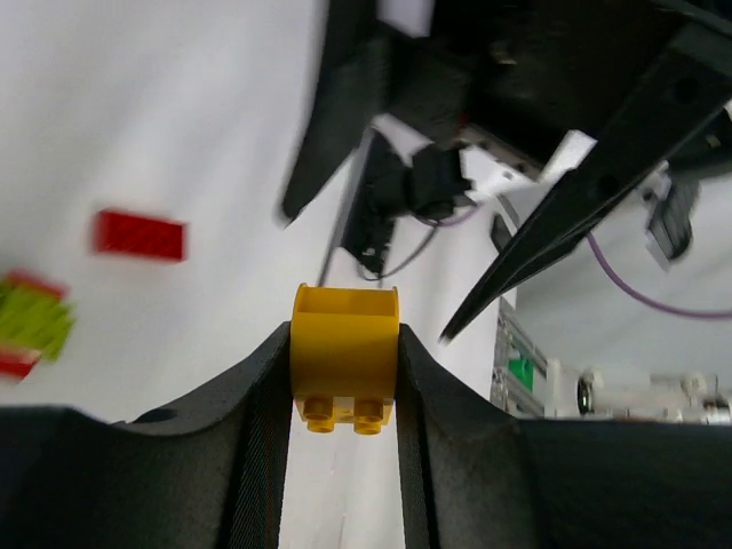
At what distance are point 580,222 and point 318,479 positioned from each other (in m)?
0.43

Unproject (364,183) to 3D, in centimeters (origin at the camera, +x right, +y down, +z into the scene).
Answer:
(0.0, -12.2, 58.5)

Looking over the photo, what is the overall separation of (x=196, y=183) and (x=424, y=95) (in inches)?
10.71

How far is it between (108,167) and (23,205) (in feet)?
0.22

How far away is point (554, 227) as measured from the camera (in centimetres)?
14.8

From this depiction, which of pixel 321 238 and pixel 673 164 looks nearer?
pixel 673 164

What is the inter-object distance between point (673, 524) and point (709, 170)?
1.632ft

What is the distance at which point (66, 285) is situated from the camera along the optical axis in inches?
12.23

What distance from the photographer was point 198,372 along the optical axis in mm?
384

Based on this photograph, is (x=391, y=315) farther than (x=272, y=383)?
Yes

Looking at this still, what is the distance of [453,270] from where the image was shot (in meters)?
0.81

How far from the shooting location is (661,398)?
0.93 meters

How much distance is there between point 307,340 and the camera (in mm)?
127

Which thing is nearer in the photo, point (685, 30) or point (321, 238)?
point (685, 30)

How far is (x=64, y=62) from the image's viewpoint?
0.32 m

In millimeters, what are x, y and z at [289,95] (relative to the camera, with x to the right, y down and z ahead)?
(-85, -208, 509)

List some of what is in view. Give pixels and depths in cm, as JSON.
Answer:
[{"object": "lego", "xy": [345, 355], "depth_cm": 12.7}]

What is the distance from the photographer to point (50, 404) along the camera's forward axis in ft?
0.97
